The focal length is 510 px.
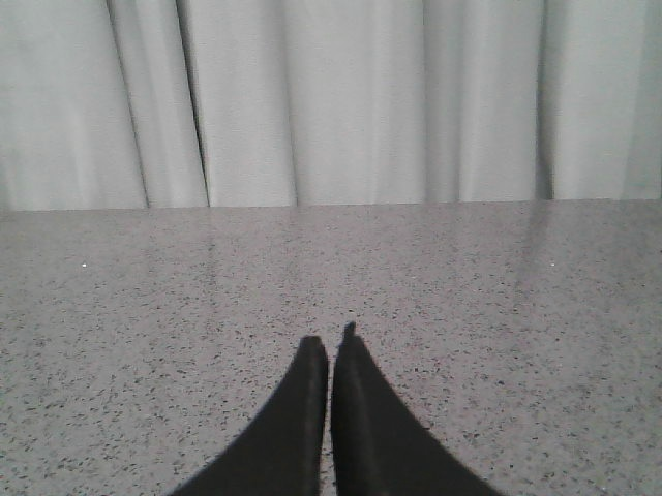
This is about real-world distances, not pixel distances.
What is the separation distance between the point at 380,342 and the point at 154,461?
0.147 meters

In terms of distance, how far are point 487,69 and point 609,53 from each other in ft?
0.442

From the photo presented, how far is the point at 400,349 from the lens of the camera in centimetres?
31.7

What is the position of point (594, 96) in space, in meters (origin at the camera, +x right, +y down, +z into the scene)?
(0.299, -0.149, 0.587)

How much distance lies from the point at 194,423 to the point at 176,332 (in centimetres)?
9.6

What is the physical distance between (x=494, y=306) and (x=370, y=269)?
110mm

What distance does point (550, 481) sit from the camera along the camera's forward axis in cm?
21.9

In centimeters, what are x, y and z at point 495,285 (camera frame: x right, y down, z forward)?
(12.8, 4.5, 40.0)

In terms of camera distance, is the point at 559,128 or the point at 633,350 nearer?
the point at 633,350

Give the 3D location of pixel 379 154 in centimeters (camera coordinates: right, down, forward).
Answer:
(5.5, -8.5, 59.3)

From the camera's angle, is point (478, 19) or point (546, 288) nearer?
point (546, 288)

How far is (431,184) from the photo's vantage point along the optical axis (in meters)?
0.641

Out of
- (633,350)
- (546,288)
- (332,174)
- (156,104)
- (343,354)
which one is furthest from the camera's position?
(332,174)

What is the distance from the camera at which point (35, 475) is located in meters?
0.230

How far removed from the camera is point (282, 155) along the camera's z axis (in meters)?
0.609

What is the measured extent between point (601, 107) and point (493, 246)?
0.247 metres

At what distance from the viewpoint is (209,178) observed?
24.18 inches

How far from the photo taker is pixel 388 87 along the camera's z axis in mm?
564

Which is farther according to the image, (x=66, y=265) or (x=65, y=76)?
(x=65, y=76)

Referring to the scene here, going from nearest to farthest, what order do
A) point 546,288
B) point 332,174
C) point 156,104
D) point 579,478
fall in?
point 579,478 < point 546,288 < point 156,104 < point 332,174

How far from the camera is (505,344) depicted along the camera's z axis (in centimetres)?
32.0

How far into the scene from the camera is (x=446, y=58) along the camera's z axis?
591mm

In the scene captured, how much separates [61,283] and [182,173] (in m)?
0.219
